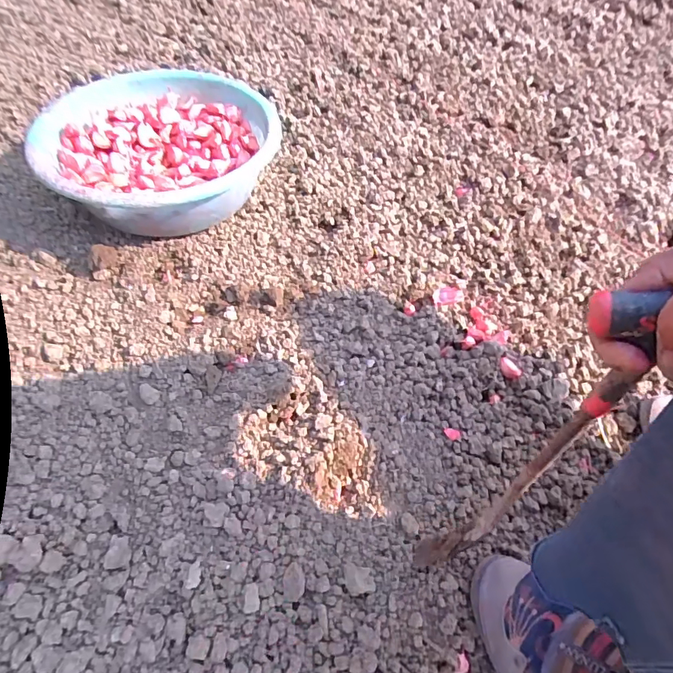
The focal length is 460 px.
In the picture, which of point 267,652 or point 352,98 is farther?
point 352,98

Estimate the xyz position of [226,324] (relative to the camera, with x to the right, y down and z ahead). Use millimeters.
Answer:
(-135, -15, 570)

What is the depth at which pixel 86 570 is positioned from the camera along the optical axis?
428mm

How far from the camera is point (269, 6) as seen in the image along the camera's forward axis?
1144 mm

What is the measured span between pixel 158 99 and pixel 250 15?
0.543 meters

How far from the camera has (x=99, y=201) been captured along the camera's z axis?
53.1 cm

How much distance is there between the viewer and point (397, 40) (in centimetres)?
107.1

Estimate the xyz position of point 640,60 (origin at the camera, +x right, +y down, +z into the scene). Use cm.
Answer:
(73.2, -66.4, 111.6)

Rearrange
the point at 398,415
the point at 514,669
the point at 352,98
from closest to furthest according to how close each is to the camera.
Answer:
the point at 514,669 → the point at 398,415 → the point at 352,98

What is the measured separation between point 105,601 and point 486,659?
0.338 metres

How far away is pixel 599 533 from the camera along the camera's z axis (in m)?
0.216

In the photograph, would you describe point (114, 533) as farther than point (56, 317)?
No

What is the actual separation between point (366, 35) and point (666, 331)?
1.089 metres

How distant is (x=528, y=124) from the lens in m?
0.909

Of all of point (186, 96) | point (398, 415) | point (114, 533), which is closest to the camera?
point (114, 533)

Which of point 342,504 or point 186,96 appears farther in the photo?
point 186,96

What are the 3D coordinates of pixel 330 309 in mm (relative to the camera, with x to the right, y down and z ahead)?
(-7, -35, 599)

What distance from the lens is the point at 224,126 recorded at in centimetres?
70.4

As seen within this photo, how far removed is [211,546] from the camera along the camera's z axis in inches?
17.68

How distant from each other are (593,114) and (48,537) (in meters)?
1.115

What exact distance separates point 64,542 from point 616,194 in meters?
0.916

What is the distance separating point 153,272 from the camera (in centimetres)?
62.1

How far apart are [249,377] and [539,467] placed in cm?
31.7
